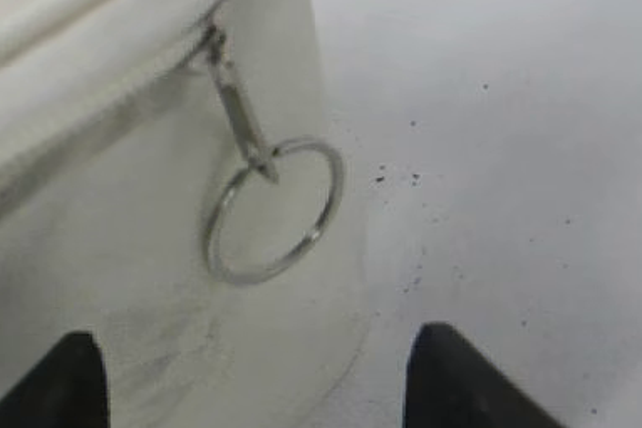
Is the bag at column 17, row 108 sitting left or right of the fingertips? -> left
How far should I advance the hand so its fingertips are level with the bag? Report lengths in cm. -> about 0.6 centimetres
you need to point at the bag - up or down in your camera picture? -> up
